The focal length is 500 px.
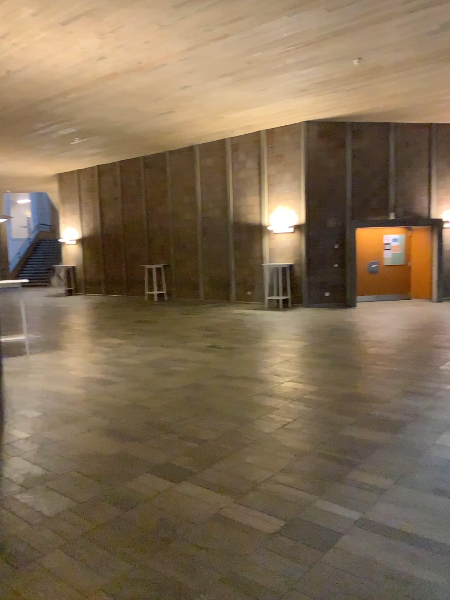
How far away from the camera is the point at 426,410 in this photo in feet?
15.4

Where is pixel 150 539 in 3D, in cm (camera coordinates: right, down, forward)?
(-40, 133, 270)

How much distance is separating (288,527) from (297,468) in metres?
0.77

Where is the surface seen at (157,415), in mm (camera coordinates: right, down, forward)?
(-628, 1139, 4676)

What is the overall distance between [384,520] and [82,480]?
6.44 ft

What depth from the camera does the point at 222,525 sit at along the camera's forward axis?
9.23ft

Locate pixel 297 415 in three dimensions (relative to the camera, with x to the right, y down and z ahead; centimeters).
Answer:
(68, 113, 463)

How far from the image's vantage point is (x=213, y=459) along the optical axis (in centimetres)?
370

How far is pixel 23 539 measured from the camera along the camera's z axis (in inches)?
107

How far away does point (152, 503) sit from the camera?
3.06 m

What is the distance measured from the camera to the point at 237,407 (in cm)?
484

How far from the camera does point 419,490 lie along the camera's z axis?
3.18 m

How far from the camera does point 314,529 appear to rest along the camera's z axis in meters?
2.75

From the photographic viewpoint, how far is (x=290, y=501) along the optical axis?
120 inches
